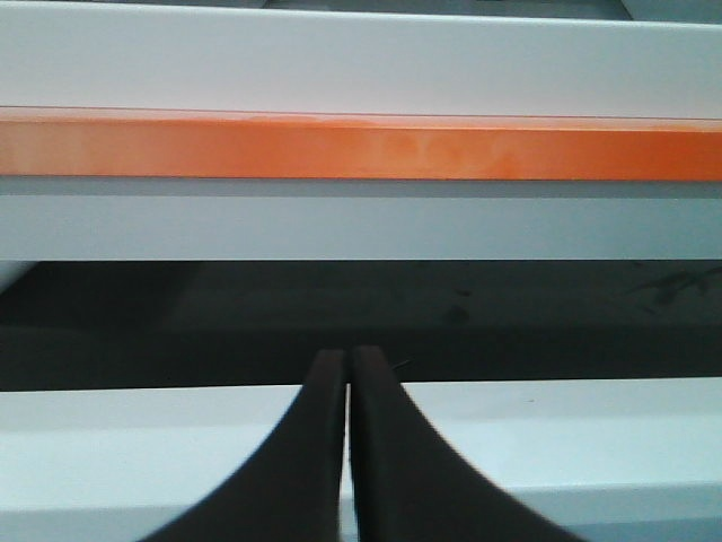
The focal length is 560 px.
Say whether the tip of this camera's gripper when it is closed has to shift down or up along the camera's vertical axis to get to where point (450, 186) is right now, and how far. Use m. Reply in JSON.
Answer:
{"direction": "up", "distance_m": 0.054}

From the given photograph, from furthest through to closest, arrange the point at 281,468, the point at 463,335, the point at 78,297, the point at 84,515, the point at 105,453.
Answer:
the point at 78,297, the point at 463,335, the point at 105,453, the point at 84,515, the point at 281,468

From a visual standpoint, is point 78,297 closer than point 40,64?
No

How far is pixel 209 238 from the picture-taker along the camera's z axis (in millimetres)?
226

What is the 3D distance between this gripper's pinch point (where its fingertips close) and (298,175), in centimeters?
10.2

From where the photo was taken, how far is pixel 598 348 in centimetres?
34.0

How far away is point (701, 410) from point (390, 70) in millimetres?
203

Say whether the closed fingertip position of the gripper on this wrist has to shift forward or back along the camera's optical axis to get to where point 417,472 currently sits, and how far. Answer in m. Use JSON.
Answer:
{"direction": "back", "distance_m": 0.048}

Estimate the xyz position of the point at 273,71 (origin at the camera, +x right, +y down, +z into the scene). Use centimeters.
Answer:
(-2.8, -6.6, 21.2)

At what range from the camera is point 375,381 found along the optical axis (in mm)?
99

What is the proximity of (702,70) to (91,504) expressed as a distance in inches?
11.17

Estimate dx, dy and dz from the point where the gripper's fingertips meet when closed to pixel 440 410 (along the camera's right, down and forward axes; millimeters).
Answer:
(40, 41, 123)

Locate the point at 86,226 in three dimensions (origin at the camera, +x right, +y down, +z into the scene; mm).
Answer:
(-102, -8, 220)

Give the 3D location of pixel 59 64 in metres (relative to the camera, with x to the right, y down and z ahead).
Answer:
(-0.106, -0.066, 0.206)

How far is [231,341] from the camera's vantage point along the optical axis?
0.33 meters

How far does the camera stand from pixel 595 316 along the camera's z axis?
0.38 metres

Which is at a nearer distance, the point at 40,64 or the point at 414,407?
the point at 414,407

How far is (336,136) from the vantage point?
7.88 inches

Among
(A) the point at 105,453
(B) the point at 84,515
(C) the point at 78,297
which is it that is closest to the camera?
(B) the point at 84,515

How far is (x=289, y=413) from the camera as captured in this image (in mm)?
89

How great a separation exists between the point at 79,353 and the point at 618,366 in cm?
30.6

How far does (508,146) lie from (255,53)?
10.0 cm

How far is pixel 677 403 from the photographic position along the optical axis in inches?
10.06

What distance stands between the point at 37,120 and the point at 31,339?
0.18 metres

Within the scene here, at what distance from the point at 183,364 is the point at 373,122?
0.18 metres

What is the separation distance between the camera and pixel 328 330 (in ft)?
1.14

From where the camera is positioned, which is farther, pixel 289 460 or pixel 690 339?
pixel 690 339
